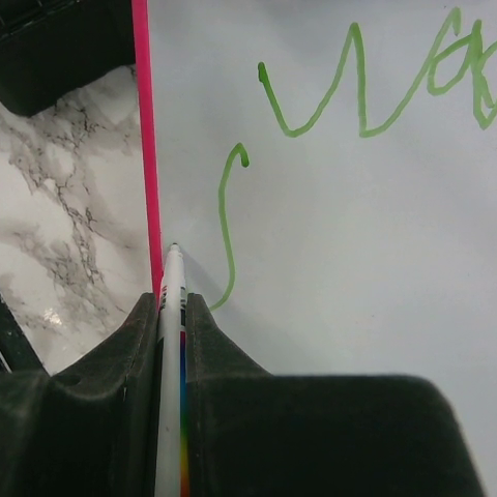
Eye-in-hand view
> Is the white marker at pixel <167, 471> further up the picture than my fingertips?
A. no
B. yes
A. no
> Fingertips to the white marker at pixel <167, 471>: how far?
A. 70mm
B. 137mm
A. 70mm
